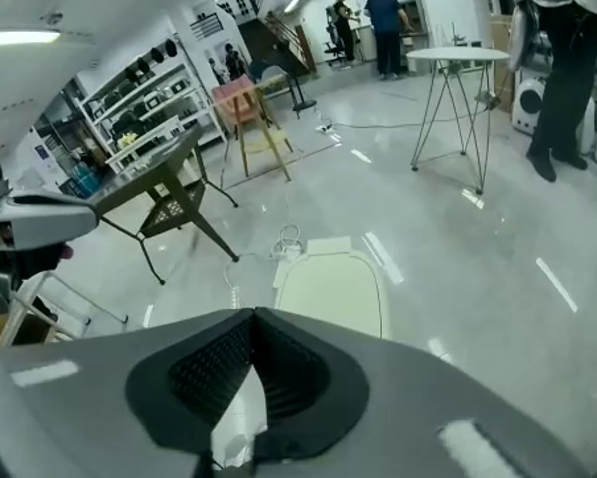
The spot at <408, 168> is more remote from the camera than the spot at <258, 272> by 21.1 cm.
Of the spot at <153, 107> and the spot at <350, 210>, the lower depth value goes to the spot at <350, 210>.
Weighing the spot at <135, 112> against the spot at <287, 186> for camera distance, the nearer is the spot at <287, 186>.
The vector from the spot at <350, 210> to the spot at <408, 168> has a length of 51.4 cm.
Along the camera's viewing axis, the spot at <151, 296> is 102.2 cm out.
